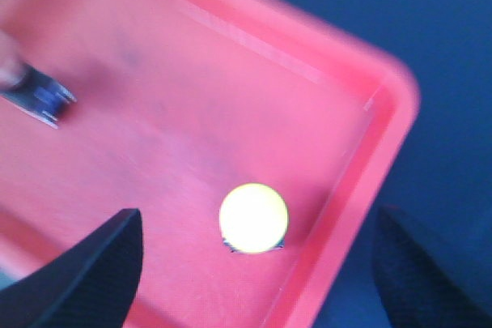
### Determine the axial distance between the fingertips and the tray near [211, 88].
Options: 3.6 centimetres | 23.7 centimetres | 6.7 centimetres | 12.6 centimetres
23.7 centimetres

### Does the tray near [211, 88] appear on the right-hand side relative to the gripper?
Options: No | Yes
No

